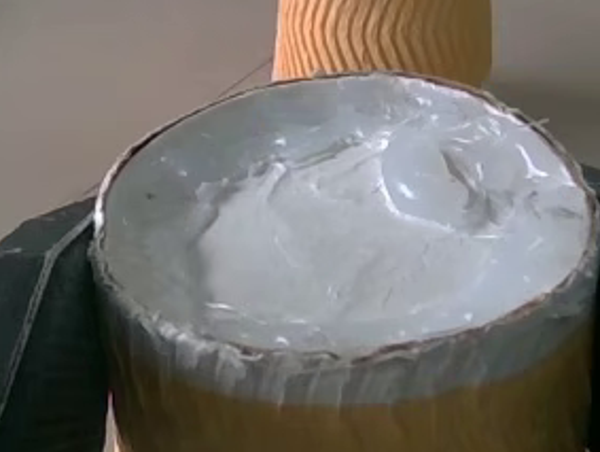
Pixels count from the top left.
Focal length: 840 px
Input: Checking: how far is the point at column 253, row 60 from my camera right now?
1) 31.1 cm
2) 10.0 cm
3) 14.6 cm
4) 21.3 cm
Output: 1
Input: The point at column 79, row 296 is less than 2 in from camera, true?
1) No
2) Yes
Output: 1
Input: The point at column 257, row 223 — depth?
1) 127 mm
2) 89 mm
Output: 2
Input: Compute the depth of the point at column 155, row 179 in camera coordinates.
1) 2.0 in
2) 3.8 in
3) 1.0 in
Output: 2
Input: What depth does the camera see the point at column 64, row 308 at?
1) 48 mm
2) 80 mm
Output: 2
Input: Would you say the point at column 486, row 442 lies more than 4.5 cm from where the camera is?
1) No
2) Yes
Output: 2
